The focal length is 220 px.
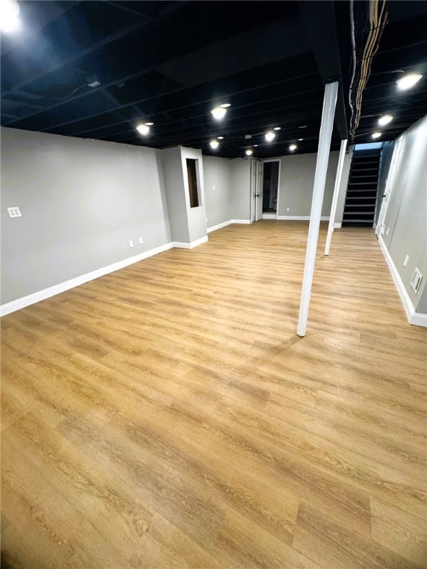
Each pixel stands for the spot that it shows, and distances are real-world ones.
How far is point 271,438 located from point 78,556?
105 centimetres

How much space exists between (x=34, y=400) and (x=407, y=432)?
8.53 ft

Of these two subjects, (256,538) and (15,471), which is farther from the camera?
(15,471)

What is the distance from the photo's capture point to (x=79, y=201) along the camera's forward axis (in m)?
3.62

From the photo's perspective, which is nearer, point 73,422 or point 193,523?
point 193,523

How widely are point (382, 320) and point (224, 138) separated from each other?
13.5 feet

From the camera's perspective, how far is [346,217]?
7152 mm

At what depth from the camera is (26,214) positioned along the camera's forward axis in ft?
9.95

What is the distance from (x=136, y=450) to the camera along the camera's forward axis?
135cm

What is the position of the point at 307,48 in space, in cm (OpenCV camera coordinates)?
(62, -155, 146)

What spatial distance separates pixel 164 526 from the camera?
103cm

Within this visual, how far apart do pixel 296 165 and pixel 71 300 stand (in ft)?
26.1

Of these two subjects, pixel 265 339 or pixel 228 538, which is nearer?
pixel 228 538

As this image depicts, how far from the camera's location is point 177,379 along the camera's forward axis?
1.82 m

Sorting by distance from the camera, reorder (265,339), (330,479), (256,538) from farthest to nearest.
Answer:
(265,339) → (330,479) → (256,538)

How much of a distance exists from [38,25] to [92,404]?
7.75 feet

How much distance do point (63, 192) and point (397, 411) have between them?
4.60 m

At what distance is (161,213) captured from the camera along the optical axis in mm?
5199

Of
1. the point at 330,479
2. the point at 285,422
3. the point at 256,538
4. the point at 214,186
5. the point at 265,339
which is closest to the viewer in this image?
the point at 256,538

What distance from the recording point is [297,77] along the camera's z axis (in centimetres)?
182

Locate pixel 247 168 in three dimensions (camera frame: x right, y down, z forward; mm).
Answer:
(1177, -3962, 7578)

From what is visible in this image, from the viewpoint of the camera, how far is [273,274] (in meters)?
3.77

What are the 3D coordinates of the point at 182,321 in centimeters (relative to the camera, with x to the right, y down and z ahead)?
(-36, 43, 260)
